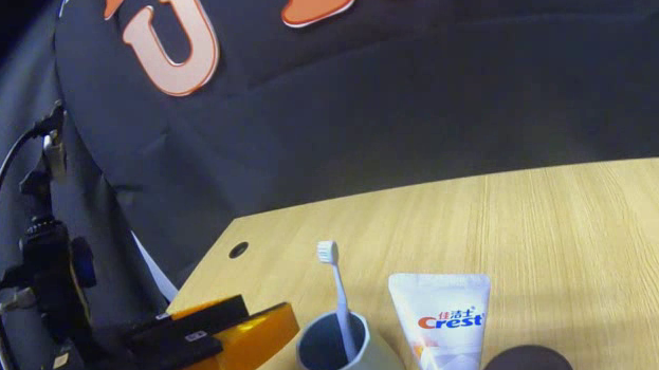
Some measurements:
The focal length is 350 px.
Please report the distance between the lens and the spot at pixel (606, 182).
0.390 m
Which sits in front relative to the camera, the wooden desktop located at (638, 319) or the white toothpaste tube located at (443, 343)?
the white toothpaste tube
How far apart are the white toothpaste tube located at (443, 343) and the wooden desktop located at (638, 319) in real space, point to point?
0.263 m
